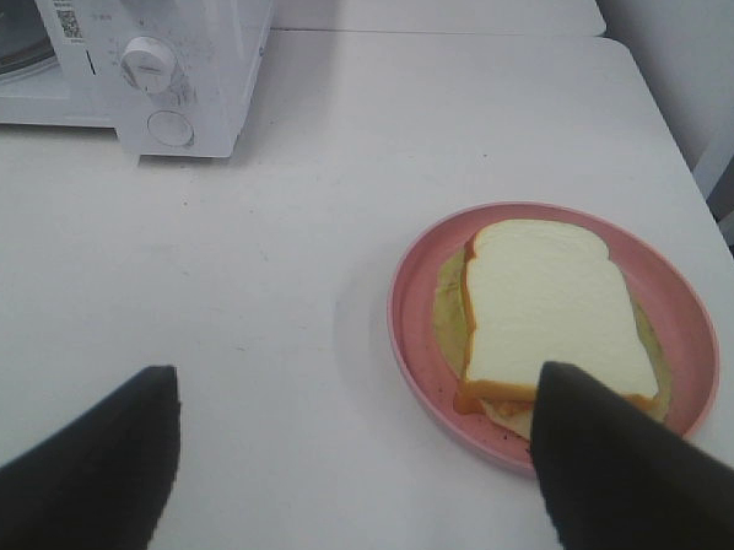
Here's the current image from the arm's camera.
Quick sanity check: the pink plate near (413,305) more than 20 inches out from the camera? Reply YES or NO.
NO.
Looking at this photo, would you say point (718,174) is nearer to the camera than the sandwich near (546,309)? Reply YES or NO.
NO.
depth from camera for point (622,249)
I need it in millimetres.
About 447 millimetres.
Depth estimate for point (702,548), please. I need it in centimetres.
About 7.1 centimetres.
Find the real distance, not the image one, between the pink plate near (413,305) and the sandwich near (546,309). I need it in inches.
About 3.6 inches.
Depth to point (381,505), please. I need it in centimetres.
About 35.1 centimetres.
